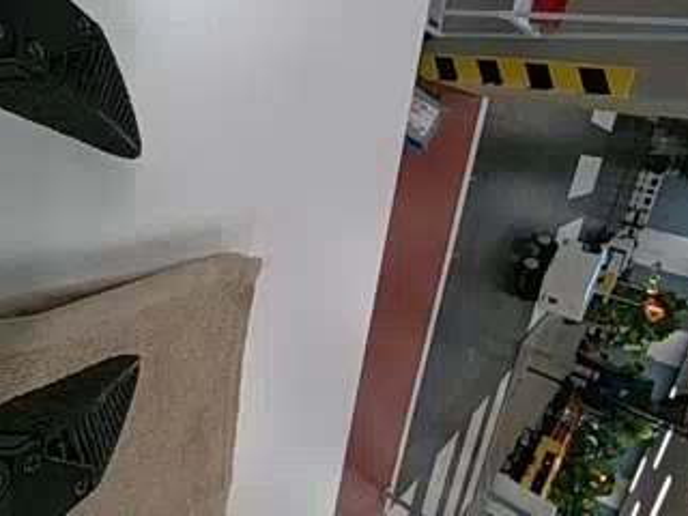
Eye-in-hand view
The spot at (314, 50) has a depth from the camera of 31.3 cm.
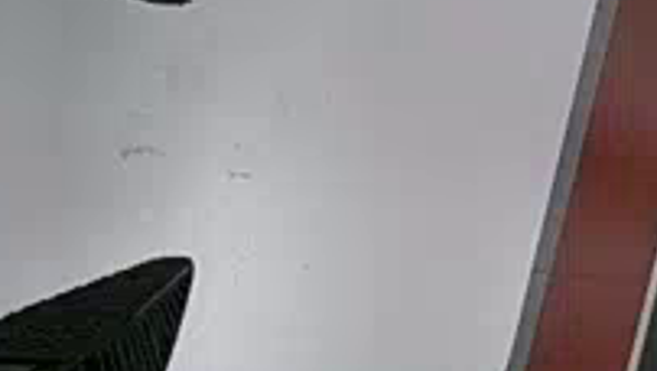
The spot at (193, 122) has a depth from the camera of 30.7 cm.
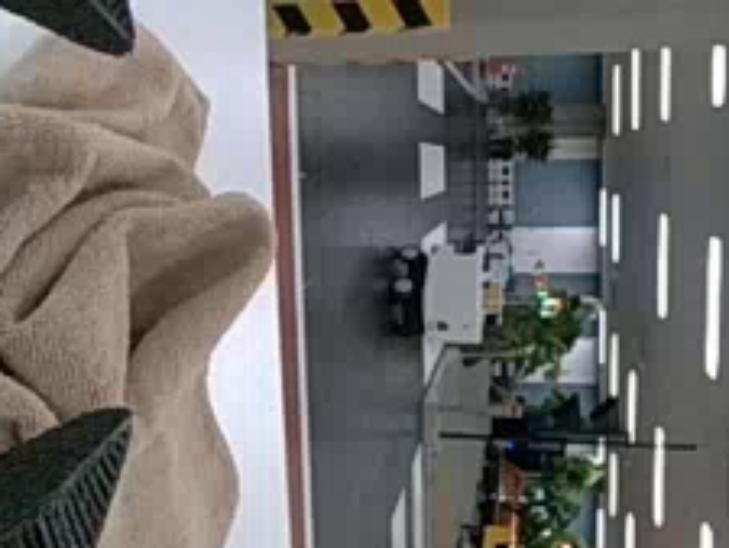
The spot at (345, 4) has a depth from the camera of 210.8 cm.
